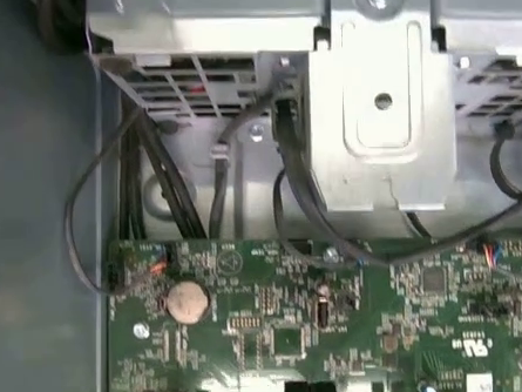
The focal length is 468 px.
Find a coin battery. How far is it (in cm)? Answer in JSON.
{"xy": [186, 302], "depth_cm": 22.4}
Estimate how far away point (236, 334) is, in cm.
23.0
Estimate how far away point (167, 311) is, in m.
0.23
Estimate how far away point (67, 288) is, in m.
0.19
